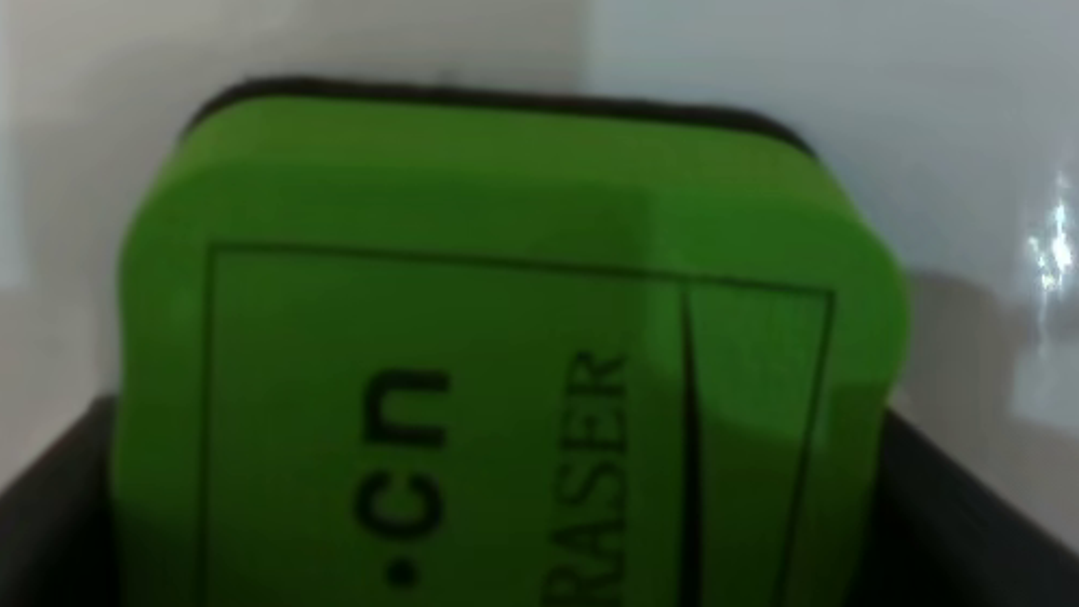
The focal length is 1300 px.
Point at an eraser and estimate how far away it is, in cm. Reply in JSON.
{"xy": [504, 333], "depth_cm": 9.4}
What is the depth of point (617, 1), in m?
0.11
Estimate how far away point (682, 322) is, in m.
0.09
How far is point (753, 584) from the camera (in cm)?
10.1
